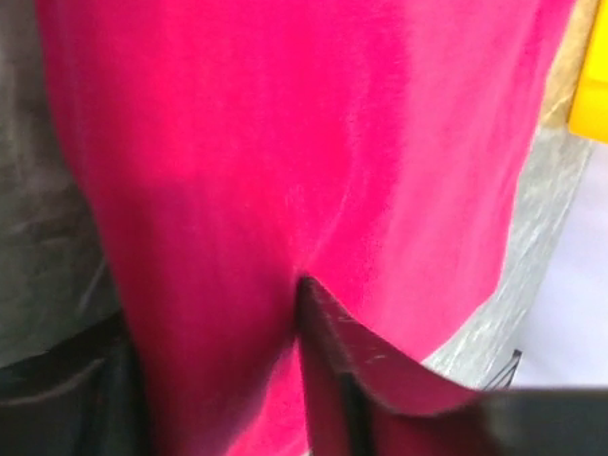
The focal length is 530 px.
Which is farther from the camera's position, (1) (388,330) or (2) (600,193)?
(2) (600,193)

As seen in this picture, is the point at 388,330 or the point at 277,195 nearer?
the point at 277,195

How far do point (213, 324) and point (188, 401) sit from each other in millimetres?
19

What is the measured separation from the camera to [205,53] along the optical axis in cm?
10.7

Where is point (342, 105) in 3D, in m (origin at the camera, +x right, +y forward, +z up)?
(0.011, 0.155, 0.036)

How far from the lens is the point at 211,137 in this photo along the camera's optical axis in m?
0.112

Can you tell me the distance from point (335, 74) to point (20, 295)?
0.327 feet

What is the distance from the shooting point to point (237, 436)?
15.0 cm

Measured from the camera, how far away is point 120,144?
0.322 feet

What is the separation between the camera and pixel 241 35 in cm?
11.4

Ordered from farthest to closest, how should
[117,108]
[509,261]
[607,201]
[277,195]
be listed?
1. [607,201]
2. [509,261]
3. [277,195]
4. [117,108]

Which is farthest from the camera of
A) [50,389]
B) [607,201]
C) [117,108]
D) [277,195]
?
[607,201]

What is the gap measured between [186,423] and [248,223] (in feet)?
0.162

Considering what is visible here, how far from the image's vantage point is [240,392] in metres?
0.136

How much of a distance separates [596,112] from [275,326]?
15.24 inches

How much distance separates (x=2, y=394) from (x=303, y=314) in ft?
0.245

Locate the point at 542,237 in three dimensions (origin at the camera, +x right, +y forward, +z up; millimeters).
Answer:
(242, 556, -9)

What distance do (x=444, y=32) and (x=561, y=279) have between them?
1.848 feet

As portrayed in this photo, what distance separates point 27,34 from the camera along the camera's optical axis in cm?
9.4

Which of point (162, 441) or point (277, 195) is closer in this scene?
point (162, 441)

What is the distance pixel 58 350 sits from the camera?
8.6cm

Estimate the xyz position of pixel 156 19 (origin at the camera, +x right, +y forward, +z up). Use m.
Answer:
(-0.028, 0.096, 0.039)

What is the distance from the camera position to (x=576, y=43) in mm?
388
